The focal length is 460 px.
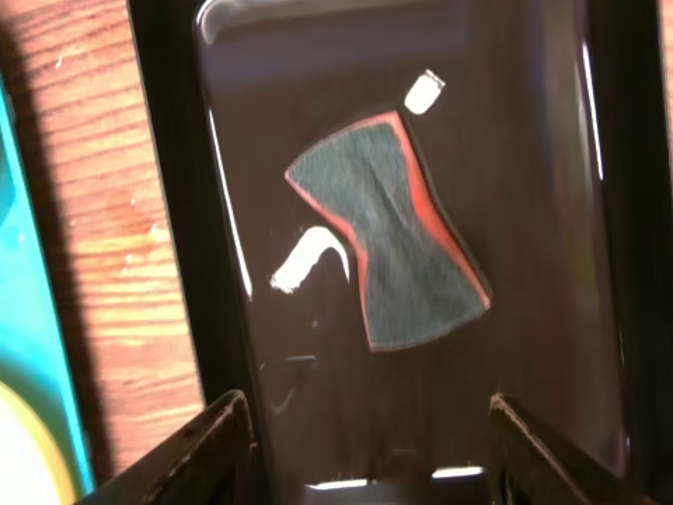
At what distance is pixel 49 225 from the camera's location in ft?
0.76

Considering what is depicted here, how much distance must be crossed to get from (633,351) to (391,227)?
12.1cm

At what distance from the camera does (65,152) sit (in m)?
0.23

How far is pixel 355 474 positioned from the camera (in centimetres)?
21.9

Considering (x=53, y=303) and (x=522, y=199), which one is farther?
(x=53, y=303)

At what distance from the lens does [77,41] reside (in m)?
0.22

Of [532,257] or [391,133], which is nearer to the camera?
[391,133]

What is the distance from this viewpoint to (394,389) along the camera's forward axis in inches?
8.35

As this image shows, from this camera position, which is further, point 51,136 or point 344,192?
point 51,136

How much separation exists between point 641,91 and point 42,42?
0.864 feet

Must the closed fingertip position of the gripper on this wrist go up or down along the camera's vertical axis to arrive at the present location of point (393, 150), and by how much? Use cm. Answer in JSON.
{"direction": "up", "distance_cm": 7.4}

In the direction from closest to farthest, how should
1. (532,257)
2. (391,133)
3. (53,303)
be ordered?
(391,133) < (532,257) < (53,303)

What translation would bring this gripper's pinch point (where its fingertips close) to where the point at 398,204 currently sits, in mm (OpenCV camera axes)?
(19, -53, 84)

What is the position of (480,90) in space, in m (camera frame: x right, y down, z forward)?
(0.062, -0.070, 0.192)

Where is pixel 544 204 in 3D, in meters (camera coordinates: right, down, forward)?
(0.091, -0.021, 0.193)

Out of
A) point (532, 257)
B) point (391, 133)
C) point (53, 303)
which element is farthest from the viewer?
point (53, 303)

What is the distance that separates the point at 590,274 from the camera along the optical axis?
194 mm

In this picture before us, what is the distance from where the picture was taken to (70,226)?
231 millimetres

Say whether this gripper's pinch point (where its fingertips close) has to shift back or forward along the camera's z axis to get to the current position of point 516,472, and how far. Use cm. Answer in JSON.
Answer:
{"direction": "back", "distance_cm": 1.8}

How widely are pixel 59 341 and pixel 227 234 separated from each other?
9.6cm

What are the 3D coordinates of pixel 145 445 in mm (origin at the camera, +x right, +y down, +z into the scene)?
(-97, 98, 238)

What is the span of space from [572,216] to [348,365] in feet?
0.40

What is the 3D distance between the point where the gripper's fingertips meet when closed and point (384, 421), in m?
0.13

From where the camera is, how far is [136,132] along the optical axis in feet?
0.72

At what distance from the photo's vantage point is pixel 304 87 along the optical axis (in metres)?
0.20

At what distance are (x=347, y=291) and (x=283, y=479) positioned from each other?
9.9 cm

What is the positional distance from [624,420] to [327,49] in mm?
213
